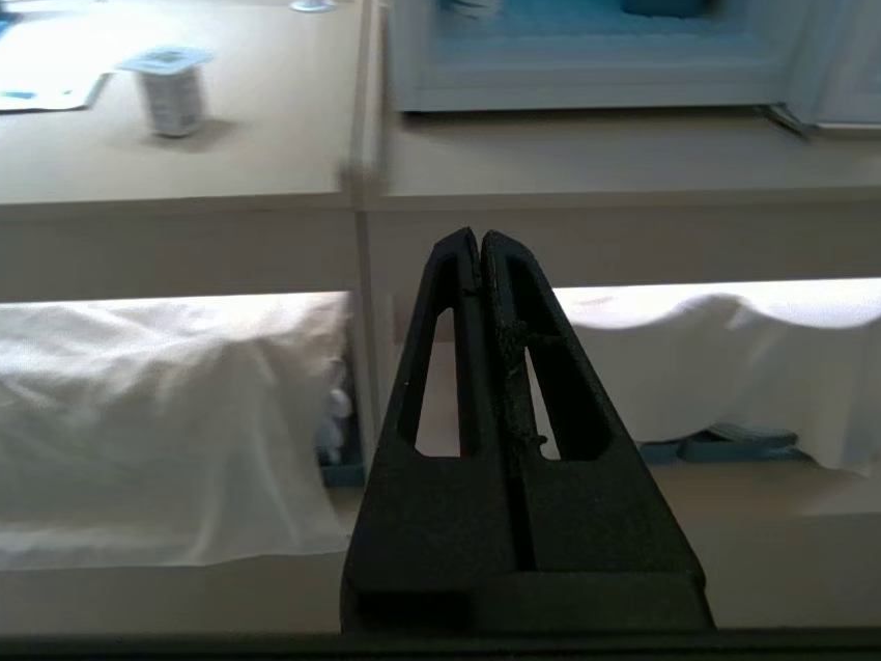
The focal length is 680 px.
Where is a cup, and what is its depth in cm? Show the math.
Pixel: (172, 89)
Edges: (156, 134), (166, 47)
Apparent size = sqrt((166 - 156)**2 + (134 - 47)**2) = 88 px
Physical size ~ 7.5 cm
Distance = focal length * physical size / apparent size = 680 * 7.5 / 88 = 58.0 cm
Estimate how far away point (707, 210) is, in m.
0.546
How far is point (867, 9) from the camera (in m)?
0.518
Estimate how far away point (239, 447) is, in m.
0.819
